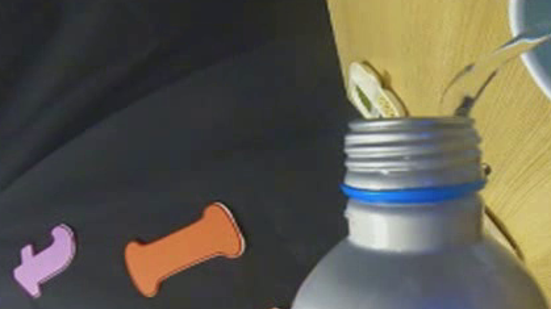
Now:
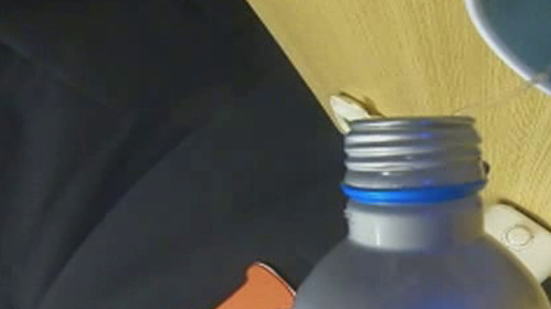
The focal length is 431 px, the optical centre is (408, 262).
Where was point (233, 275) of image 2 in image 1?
[191, 210]
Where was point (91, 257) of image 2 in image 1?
[63, 156]
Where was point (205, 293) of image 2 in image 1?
[157, 222]
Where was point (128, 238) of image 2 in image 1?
[105, 147]
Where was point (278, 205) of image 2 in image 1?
[258, 153]
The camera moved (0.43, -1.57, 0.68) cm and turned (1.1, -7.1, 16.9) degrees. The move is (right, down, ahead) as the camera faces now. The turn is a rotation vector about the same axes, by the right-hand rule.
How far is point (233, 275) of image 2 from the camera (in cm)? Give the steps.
Match in image 1: (191, 210)
Lens distortion: too large to triangulate
Depth by eye ≈ 64.6 cm
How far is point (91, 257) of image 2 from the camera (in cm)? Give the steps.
Match in image 1: (63, 156)
Lens distortion: too large to triangulate
Depth by eye ≈ 63.4 cm
